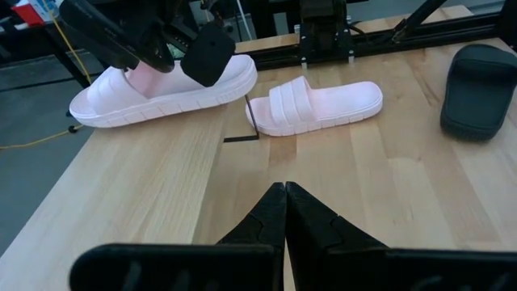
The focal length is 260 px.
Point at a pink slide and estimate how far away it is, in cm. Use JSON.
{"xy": [300, 109], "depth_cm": 45.2}
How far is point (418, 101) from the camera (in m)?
0.464
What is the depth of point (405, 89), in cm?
49.3
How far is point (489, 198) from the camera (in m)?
0.327
